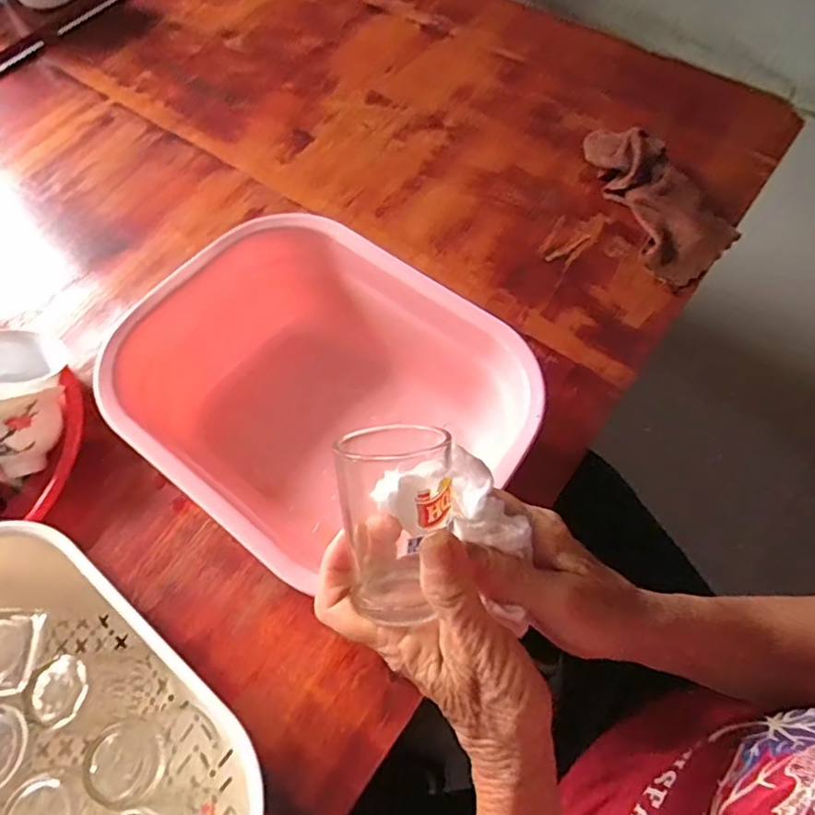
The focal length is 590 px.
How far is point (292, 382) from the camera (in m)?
0.419
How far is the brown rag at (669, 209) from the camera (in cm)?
61.9
